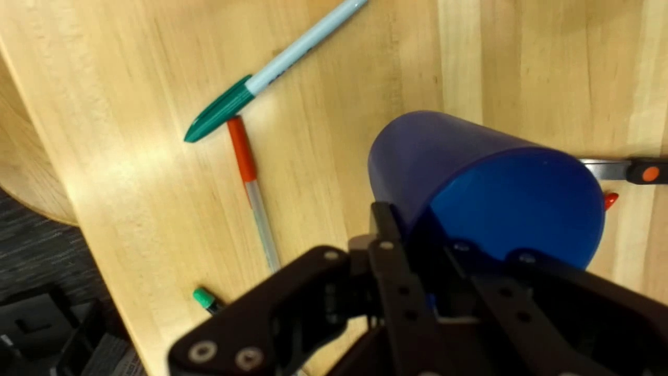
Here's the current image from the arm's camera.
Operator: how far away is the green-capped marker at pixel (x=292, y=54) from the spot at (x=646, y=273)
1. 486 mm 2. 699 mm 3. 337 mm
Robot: 3. 337 mm
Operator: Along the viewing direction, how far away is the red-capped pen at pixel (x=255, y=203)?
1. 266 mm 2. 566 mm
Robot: 1. 266 mm
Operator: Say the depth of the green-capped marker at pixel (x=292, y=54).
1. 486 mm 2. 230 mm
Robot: 2. 230 mm
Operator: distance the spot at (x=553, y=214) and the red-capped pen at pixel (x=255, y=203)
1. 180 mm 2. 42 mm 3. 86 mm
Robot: 1. 180 mm
